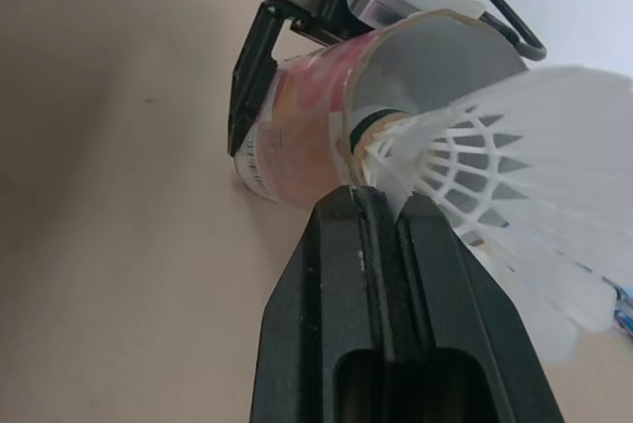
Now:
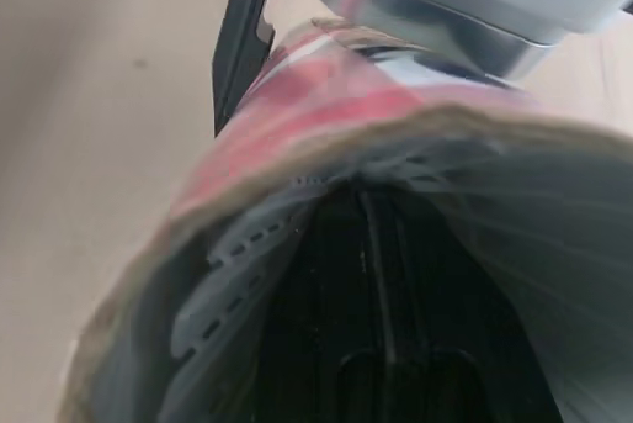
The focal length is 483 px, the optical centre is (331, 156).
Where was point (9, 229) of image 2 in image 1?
[100, 187]
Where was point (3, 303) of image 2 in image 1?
[113, 232]
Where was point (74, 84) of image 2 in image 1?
[110, 97]
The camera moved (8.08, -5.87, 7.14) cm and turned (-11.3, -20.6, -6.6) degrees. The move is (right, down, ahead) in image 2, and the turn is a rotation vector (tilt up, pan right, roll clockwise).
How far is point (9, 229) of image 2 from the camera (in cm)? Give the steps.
In image 1: (100, 187)
Lens distortion: small
Corrected for the turn = (100, 187) rotated by (11.3, 20.6, 6.6) degrees = (291, 77)
Parallax in x = 291 - 9 = 282 px
Pixels from centre = 291 - 331 = -40 px
Depth = (focal length * move right - pixels from centre * move ahead) / parallax = (483 * 8.08 - (-40) * 7.14) / 282 = (3902.64 - (-285.6)) / 282 = 4188.24 / 282 = 14.9 cm
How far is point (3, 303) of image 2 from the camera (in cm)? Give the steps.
In image 1: (113, 232)
Lens distortion: too large to triangulate
Depth by eye ~ 13.8 cm
